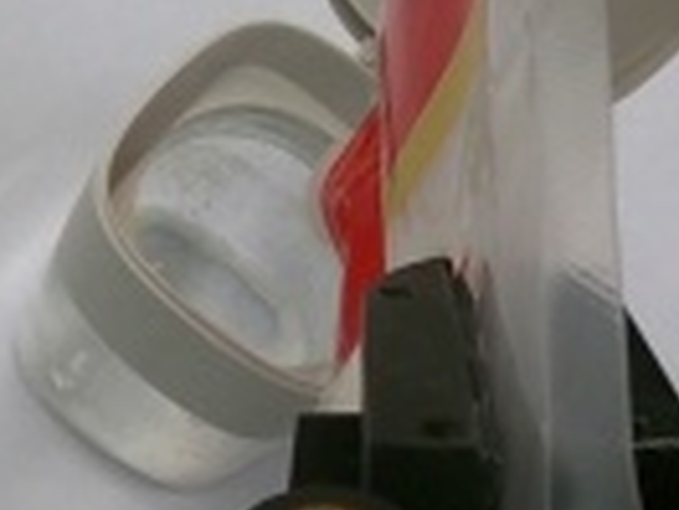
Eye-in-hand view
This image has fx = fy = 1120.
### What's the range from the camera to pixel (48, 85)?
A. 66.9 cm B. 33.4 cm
B. 33.4 cm

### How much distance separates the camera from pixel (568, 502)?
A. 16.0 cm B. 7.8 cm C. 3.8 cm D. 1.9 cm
B. 7.8 cm

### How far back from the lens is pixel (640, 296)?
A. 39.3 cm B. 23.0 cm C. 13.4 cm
A. 39.3 cm

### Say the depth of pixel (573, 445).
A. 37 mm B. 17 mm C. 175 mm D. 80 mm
D. 80 mm

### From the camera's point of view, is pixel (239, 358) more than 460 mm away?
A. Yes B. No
B. No

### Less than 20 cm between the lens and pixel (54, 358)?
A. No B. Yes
A. No

